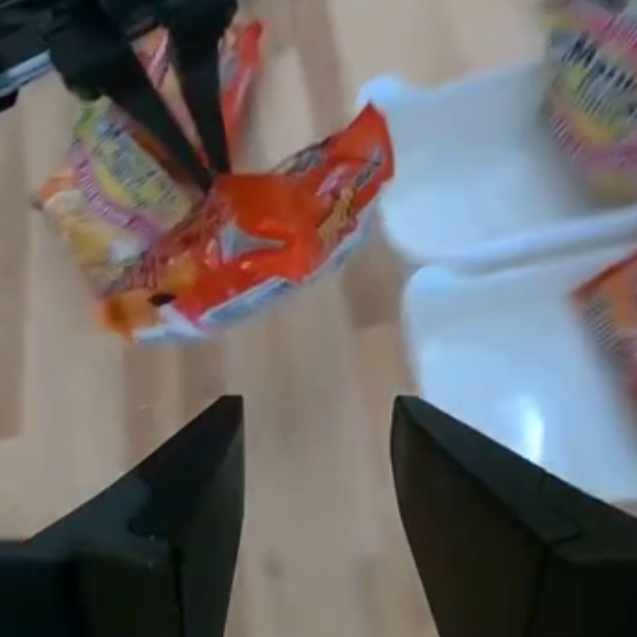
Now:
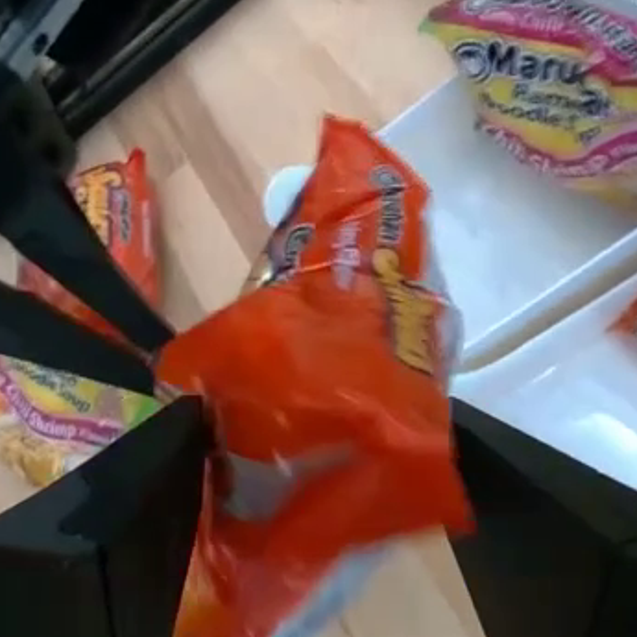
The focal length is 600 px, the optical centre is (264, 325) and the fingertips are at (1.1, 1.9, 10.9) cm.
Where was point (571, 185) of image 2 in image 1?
[591, 169]
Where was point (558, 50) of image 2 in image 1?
[624, 60]
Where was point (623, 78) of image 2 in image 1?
out of view
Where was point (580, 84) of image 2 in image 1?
[629, 92]
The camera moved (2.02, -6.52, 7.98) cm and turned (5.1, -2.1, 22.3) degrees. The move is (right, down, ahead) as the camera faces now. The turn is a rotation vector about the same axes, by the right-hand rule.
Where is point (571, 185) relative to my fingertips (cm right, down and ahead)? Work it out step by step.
In image 1: (591, 169)
Lens distortion: small
With the camera's turn undone = (591, 169) rotated by (-5.1, 2.1, -22.3) degrees = (537, 107)
Shift in y = 107 − 185 = -78 px
Pixels from centre = 107 − 325 = -218 px
Depth = (focal length × move down − pixels from centre × move ahead) / shift = (600 × (-6.52) − (-218) × 7.98) / (-78) = (-3912 − (-1739.64)) / (-78) = -2172.36 / (-78) = 27.9 cm
Right of the camera ≈ 14.5 cm
Down from the camera ≈ -6.5 cm
Offset = (right, down, depth) − fingertips = (14.5, -6.5, 27.9) − (1.1, 1.9, 10.9) = (13.4, -8.4, 17.0) cm
Between the fingers? no
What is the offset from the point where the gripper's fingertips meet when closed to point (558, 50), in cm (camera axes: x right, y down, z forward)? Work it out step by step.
In image 1: (624, 60)
Lens distortion: too large to triangulate
Depth by eye ≈ 24.3 cm
Right of the camera ≈ 12.1 cm
Down from the camera ≈ -11.3 cm
Offset = (right, down, depth) − fingertips = (12.1, -11.3, 24.3) − (1.1, 1.9, 10.9) = (11.0, -13.2, 13.4) cm
Between the fingers? no
